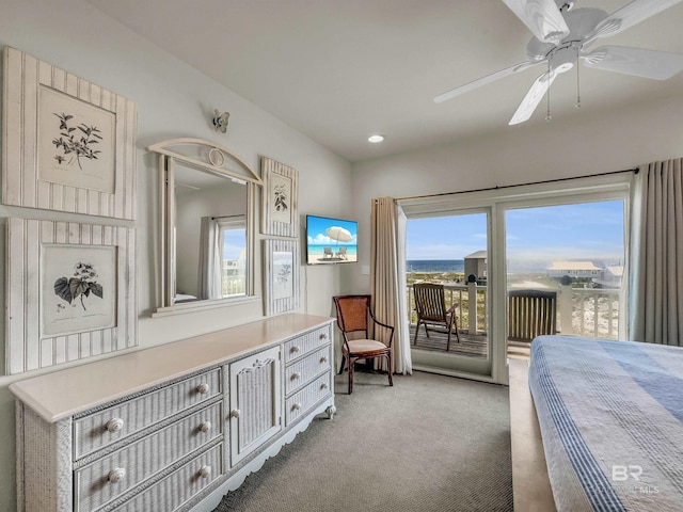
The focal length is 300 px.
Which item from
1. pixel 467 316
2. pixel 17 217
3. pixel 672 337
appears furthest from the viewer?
pixel 467 316

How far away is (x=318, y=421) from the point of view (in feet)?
7.97

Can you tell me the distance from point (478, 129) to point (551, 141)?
65 centimetres

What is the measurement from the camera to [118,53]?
1.62 m

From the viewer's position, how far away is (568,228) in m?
2.88

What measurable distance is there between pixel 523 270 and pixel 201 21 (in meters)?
3.32

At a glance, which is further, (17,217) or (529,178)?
(529,178)

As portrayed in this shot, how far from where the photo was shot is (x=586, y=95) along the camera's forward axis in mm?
2344

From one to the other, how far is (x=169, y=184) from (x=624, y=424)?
2.44 m

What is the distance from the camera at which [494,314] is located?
3.17 meters

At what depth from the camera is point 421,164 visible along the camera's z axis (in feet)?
11.3

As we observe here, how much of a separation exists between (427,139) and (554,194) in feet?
4.43

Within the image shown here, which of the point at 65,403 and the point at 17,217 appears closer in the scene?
the point at 65,403

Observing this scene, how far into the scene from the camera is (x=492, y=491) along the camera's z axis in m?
1.69

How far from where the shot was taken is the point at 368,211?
3.75 meters

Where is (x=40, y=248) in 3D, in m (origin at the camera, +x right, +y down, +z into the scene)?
(-1.32, -0.04, 1.31)

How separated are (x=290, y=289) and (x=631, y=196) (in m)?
3.05

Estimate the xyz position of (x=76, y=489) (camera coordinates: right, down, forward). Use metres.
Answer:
(-0.93, 0.82, 1.05)

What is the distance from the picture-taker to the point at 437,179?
3.35 m

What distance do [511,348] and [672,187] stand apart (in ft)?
6.15

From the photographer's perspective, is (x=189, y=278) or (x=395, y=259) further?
(x=395, y=259)

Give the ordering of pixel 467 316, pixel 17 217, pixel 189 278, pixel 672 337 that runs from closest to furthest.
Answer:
pixel 17 217, pixel 189 278, pixel 672 337, pixel 467 316

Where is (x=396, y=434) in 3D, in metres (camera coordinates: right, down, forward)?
(0.41, 1.34, 2.24)
